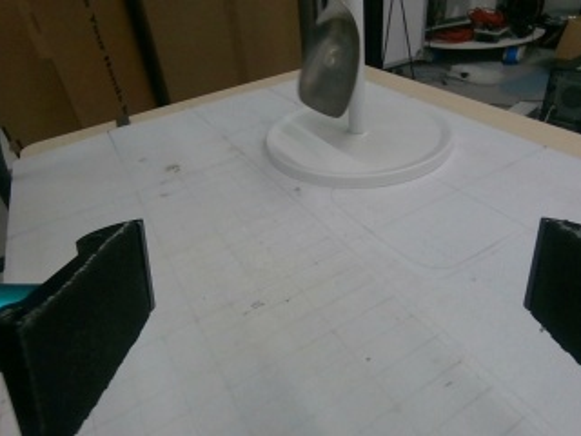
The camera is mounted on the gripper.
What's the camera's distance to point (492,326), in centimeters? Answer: Depth: 23.4cm.
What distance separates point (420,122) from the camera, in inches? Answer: Point (420,122) sits about 17.7in away.
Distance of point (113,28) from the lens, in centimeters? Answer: Around 178.6cm.
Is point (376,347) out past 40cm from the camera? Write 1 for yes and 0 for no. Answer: 0
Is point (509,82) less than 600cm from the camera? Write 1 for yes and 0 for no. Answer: 1
